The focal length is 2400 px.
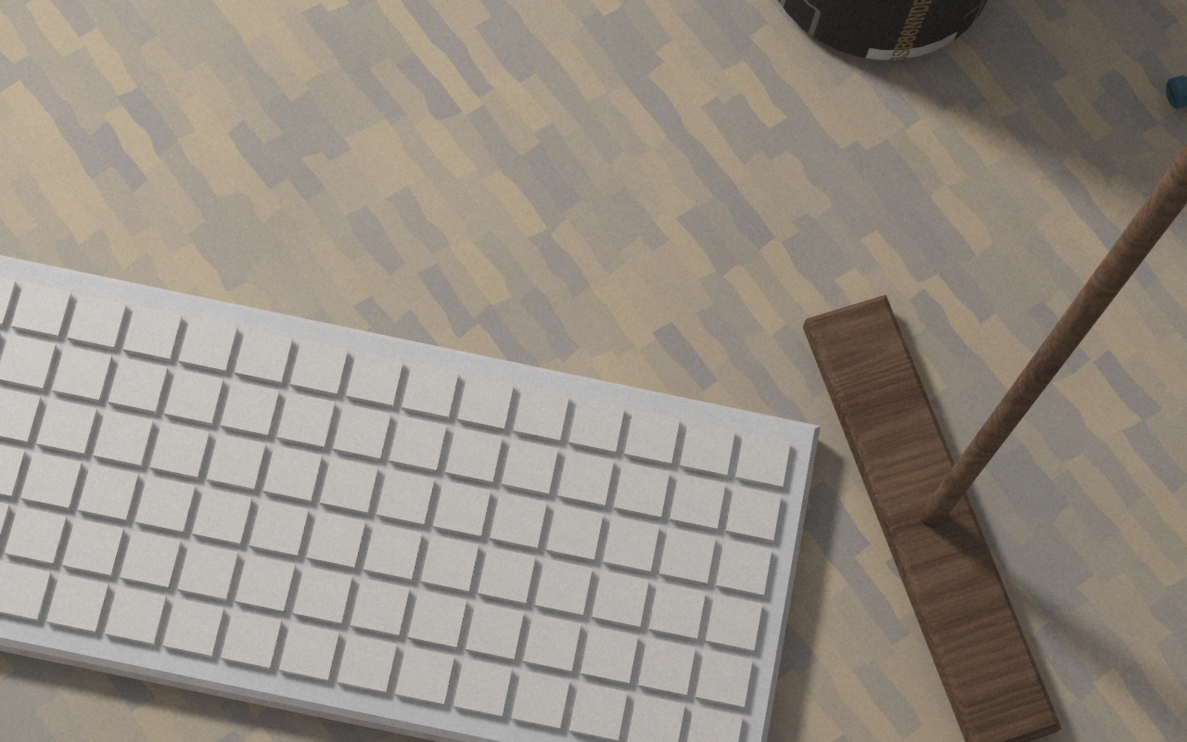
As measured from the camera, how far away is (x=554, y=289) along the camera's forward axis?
83.8cm

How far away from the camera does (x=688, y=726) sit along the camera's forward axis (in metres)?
0.78

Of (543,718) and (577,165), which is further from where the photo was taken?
(577,165)

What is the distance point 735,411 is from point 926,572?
0.08 metres

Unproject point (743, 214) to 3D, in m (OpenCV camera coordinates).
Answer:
(0.053, -0.055, 0.853)

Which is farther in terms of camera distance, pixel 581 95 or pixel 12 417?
pixel 581 95

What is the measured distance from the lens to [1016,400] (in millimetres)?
684

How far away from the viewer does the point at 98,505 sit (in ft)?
2.57

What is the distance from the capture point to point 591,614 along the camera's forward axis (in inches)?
30.93

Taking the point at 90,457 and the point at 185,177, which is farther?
the point at 185,177

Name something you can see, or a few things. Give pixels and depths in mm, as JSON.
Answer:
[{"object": "keyboard", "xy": [384, 523], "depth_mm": 791}]

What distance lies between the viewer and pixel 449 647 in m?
0.78

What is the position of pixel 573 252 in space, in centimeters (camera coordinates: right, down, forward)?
(-0.7, -4.1, 84.3)

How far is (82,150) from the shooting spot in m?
0.84

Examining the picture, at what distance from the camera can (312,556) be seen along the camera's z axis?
0.78 meters

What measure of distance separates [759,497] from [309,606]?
0.15 metres

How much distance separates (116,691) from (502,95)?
25.0 centimetres

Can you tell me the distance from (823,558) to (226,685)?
0.20 m
